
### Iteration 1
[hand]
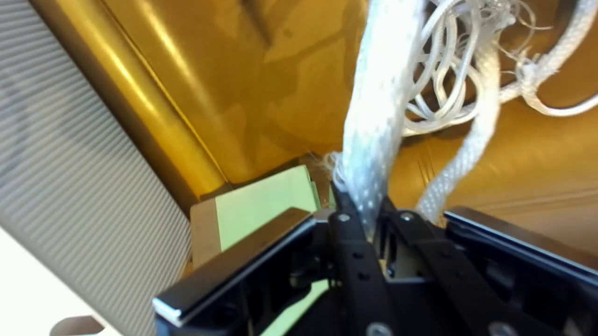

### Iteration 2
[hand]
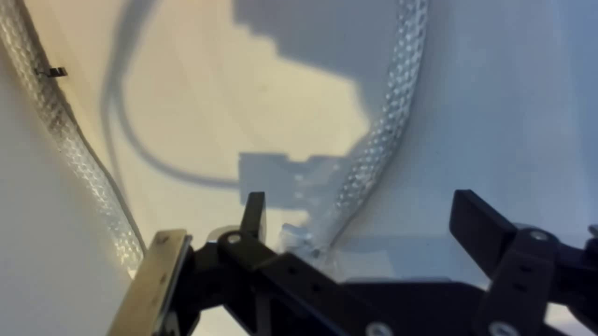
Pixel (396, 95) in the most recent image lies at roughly 16.0 centimetres from the camera.
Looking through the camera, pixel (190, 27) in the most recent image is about 17.4 centimetres away.
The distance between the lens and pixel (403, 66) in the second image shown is 15.5 centimetres.
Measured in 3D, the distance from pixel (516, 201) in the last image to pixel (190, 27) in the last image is 18.4 centimetres.
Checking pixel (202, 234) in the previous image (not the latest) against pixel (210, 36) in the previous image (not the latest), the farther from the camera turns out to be pixel (202, 234) in the previous image (not the latest).
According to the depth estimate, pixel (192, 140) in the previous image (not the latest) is 37.2 centimetres from the camera.
